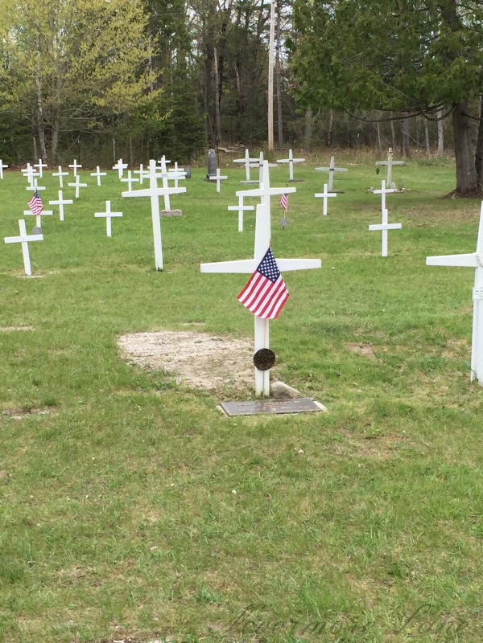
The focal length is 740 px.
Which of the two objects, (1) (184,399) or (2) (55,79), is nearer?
(1) (184,399)

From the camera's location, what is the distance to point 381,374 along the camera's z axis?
21.8 feet

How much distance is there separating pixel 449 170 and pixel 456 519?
2934cm

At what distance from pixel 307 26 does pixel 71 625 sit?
798 inches

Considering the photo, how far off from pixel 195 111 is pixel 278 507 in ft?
128

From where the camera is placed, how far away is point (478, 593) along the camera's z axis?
10.7 ft

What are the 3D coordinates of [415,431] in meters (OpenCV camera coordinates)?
(1.25, 0.79, 5.29)

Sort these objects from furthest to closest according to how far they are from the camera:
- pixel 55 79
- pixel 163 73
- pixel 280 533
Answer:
pixel 163 73, pixel 55 79, pixel 280 533

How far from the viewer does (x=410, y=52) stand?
18422 millimetres

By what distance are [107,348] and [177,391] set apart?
5.21ft

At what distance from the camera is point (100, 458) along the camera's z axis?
15.6ft

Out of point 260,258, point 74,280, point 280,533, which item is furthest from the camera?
point 74,280

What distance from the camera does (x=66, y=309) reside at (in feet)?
31.8

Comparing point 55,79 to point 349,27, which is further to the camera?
point 55,79

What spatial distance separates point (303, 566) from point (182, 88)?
3962 cm

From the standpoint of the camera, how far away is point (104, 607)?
3.17m

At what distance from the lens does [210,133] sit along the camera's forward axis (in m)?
46.4

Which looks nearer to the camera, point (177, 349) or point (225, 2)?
point (177, 349)

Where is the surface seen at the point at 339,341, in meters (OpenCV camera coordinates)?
(1.04, 0.22, 7.84)

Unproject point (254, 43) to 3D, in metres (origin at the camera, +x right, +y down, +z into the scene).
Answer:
(0.83, -17.31, 45.97)

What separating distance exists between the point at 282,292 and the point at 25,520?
108 inches

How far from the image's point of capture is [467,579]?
3.37 meters

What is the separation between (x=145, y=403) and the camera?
18.9 feet
